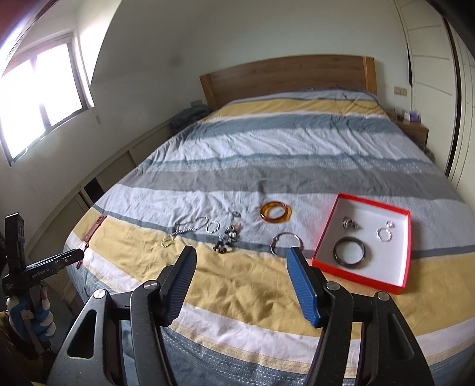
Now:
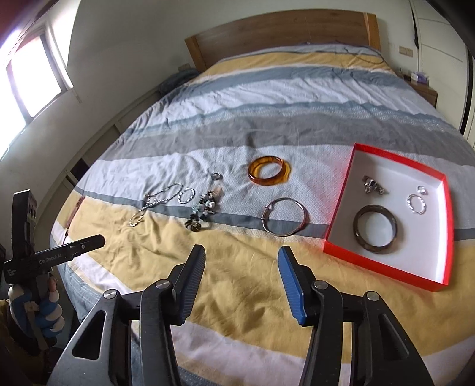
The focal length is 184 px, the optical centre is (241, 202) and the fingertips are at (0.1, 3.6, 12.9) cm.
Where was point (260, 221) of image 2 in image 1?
[269, 247]
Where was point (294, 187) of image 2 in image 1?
[293, 225]
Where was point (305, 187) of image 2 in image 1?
[301, 225]
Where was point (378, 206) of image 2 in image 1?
[352, 237]
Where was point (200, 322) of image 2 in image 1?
[227, 314]
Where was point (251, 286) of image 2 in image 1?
[264, 288]
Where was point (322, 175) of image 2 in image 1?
[313, 216]
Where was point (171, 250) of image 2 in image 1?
[204, 265]
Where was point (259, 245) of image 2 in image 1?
[269, 263]
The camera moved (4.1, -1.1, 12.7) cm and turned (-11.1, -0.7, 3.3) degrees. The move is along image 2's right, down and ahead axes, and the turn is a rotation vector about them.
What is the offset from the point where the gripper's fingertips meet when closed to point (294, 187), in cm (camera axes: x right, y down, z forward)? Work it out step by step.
In image 1: (293, 225)
Lens distortion: small
With the camera's turn undone = (293, 225) rotated by (11.1, 0.7, -3.3) degrees = (295, 186)
Disparity in x = 295 - 294 = 1 px, too small to triangulate
Depth ≈ 30.4 cm
Right of the camera ≈ 9.0 cm
Down from the camera ≈ -2.5 cm
From the fingertips = (right, down, depth) - fingertips = (9.0, -2.5, 30.4) - (0.1, 3.6, 12.9) = (8.9, -6.1, 17.5) cm
If I closed now, would that point be between the fingertips? no
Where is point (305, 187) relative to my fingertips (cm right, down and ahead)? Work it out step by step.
In image 1: (301, 225)
Lens distortion: small
With the camera's turn undone = (301, 225) rotated by (11.1, 0.7, -3.3) degrees = (303, 186)
Disparity in x = 303 - 305 = -2 px, too small to triangulate
Depth ≈ 29.5 cm
Right of the camera ≈ 10.7 cm
Down from the camera ≈ -2.6 cm
From the fingertips = (right, down, depth) - fingertips = (10.7, -2.6, 29.5) - (0.1, 3.6, 12.9) = (10.6, -6.2, 16.6) cm
If I closed now, would that point be between the fingertips? no
